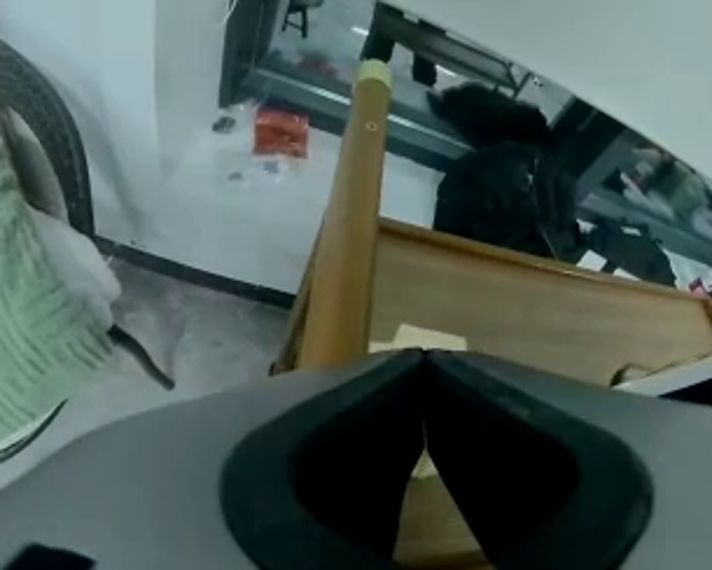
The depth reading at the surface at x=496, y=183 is 0.698 m.
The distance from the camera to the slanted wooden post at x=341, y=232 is 0.169 m.
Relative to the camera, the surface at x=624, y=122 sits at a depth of 0.547 m.
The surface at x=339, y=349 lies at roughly 0.157 m from the camera.
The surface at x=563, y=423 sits 0.066 m from the camera.
